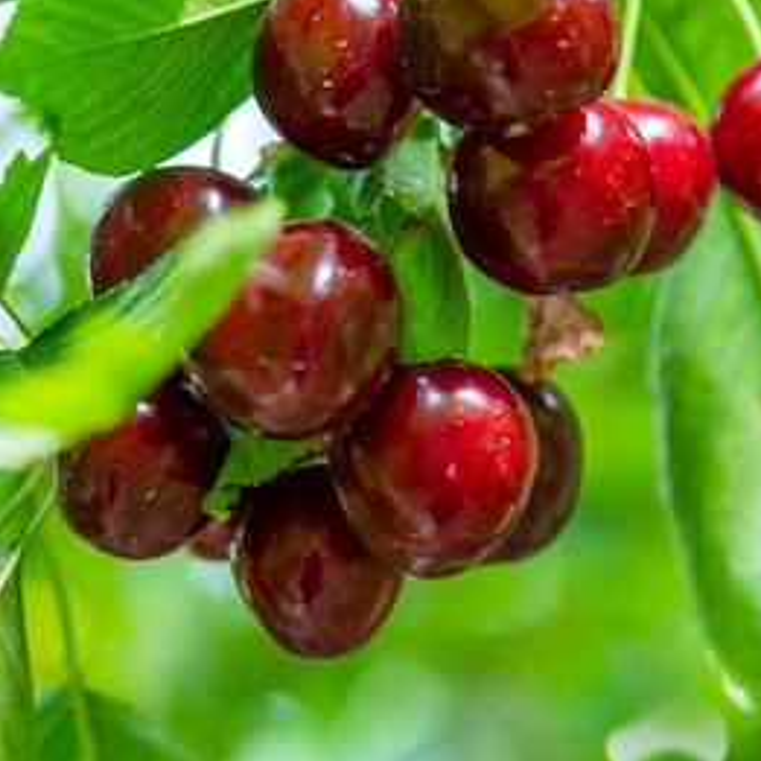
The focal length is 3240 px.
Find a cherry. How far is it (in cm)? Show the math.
Location: (508, 27)
Endpoints: (400, 53), (613, 4)
Apparent size = √((613 - 400)² + (53 - 4)²) = 219 px
True size ≈ 2.1 cm
Depth = focal length · true size / apparent size = 3240 · 2.1 / 219 = 31.1 cm
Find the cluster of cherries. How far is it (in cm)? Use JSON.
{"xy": [345, 298], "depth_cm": 30.5}
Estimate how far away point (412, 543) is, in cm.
32.1
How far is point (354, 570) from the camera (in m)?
0.339
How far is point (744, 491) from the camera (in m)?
0.388
